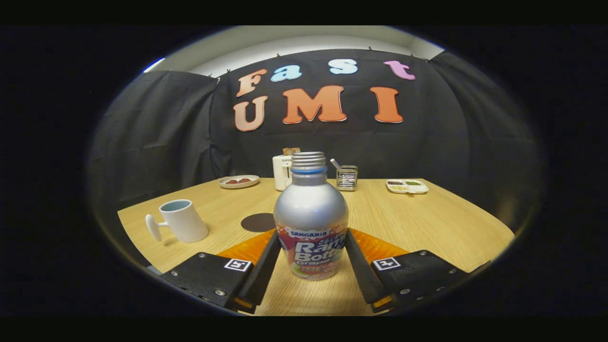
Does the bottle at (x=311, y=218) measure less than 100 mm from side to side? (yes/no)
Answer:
Yes
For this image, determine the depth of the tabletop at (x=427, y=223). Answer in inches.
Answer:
About 9.7 in
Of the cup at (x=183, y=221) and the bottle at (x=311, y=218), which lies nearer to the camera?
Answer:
The bottle
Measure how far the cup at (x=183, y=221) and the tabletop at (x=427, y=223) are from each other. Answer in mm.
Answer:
About 472 mm
